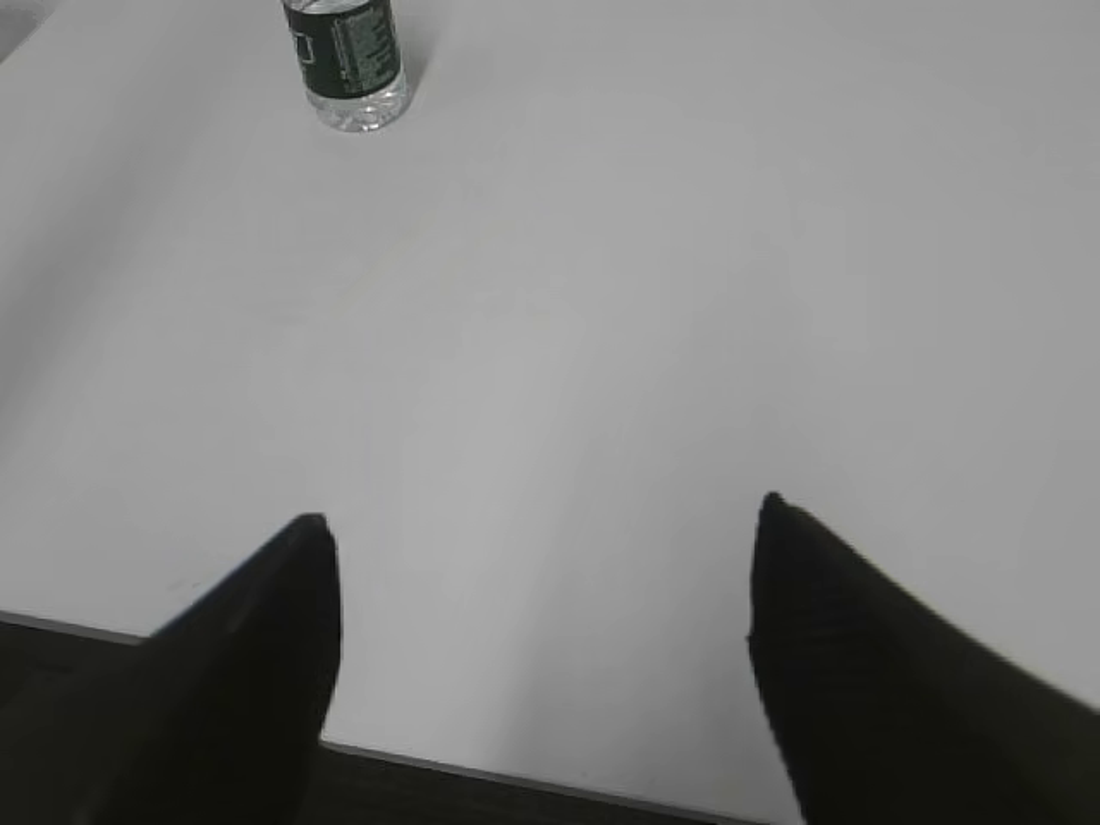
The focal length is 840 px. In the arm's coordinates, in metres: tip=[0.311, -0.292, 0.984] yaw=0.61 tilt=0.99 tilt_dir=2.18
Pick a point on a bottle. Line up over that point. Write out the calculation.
Bottle: pixel (346, 38)
Where the gripper would land: (536, 782)
Gap right in the image ≈ -0.102 m
Gap up in the image ≈ 0.371 m
Image right, in the arm's axes = (cos(yaw), sin(yaw)) = (cos(0.61), sin(0.61)) = (0.820, 0.573)
Image up, in the arm's axes = (-sin(yaw), cos(yaw)) = (-0.573, 0.820)
Move = gap right × image right + gap up × image up = -0.102 × (0.820, 0.573) + 0.371 × (-0.573, 0.820) = (-0.296, 0.246) m
Target = tip + move = (0.311, -0.292) + (-0.296, 0.246) = (0.015, -0.046) m
Distance to move = √((-0.296)² + 0.246²) = 0.385 m
Already lined up (within 0.02 m)? 0.385 ≥ 0.02, so no
